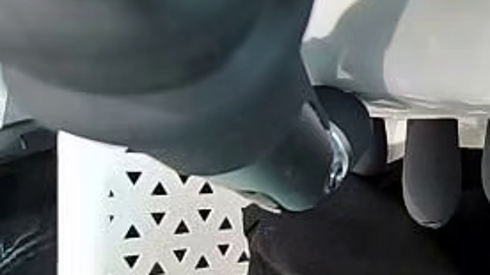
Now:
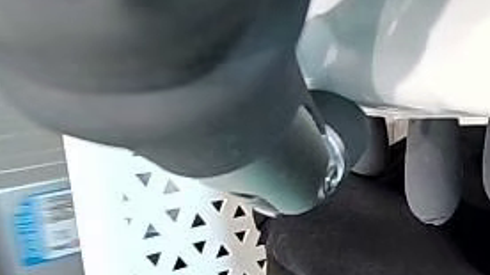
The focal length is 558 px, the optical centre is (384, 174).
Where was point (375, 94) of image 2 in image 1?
moved
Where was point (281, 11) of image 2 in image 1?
on the gripper
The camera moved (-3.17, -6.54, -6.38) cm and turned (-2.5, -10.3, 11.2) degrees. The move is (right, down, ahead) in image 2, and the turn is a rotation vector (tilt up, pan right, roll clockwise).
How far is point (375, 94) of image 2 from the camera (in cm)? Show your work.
In image 1: it moved, so can't triangulate
Depth ≈ 11.5 cm
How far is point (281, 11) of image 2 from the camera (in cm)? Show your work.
In image 1: it moves with the camera, so can't triangulate
Depth ≈ 6.5 cm
